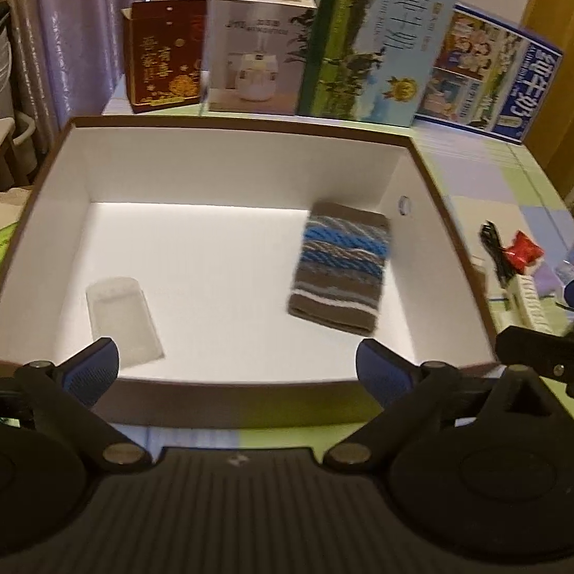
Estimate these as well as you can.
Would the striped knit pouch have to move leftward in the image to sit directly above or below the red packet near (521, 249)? No
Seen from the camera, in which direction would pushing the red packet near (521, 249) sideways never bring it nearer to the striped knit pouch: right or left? Right
